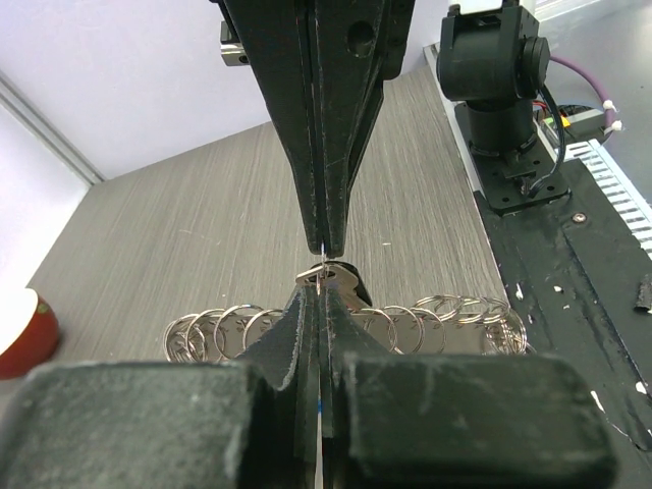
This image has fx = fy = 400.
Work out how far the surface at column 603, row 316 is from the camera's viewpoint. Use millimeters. I'd estimate 289 millimeters.
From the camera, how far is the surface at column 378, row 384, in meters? The depth is 0.033 meters.
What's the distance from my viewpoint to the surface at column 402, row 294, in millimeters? Somewhere near 368 millimeters.
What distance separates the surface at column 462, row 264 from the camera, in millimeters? Depth: 364 millimeters.
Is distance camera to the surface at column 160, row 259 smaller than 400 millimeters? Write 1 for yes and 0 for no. 0
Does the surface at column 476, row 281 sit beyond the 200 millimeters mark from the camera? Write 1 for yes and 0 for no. 1
